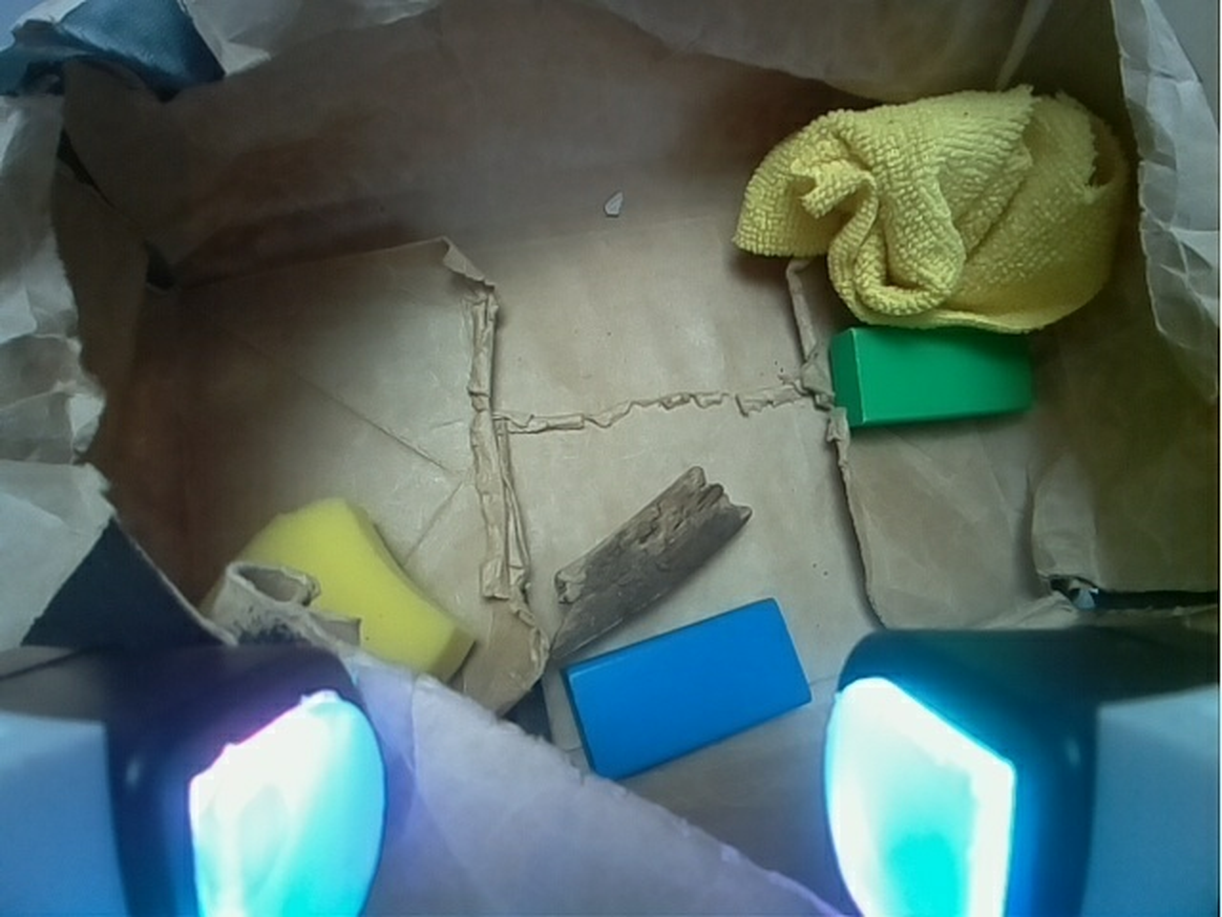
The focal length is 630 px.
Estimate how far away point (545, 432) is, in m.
0.192
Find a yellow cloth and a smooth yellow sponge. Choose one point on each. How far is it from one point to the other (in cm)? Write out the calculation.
Yellow cloth: pixel (965, 209), depth ~ 15.5 cm
Smooth yellow sponge: pixel (329, 539), depth ~ 14.7 cm
Difference across the image ~ 17.8 cm
Depth difference = 15.5 - 14.7 = 0.8 cm
Total distance = sqrt(difference across the image**2 + depth difference**2) = sqrt(17.8**2 + 0.8**2) = 17.8 cm
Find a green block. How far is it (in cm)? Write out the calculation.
Position in the image: (892, 373)
Opposite edges: (834, 379), (1030, 362)
Apparent size = sqrt((1030 - 834)**2 + (379 - 362)**2) = 197 px
Physical size ~ 6.3 cm
Depth = focal length * physical size / apparent size = 630 * 6.3 / 197 = 20.1 cm
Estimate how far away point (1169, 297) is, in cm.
11.9
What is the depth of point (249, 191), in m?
0.173
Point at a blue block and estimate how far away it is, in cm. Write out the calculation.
Position in the image: (659, 698)
Opposite edges: (580, 727), (795, 654)
Apparent size = sqrt((795 - 580)**2 + (727 - 654)**2) = 227 px
Physical size ~ 6.2 cm
Depth = focal length * physical size / apparent size = 630 * 6.2 / 227 = 17.2 cm
